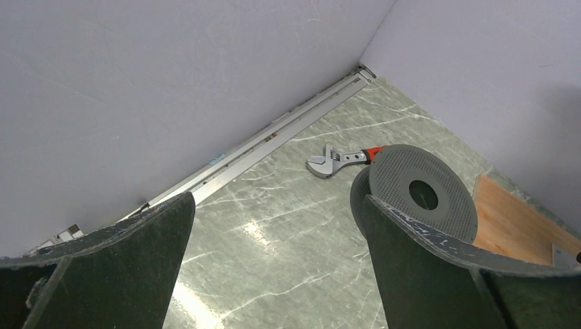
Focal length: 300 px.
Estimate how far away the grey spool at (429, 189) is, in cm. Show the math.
Real size ≈ 19.4 cm
Opposite edges: (374, 158), (476, 216)
Size in pixels = sqrt((476 - 374)^2 + (216 - 158)^2) = 117 px
Depth = focal length * real size / size in pixels = 300 * 19.4 / 117 = 49.7 cm
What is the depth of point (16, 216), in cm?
28.2
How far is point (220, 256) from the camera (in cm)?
39.2
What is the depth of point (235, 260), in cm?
39.6
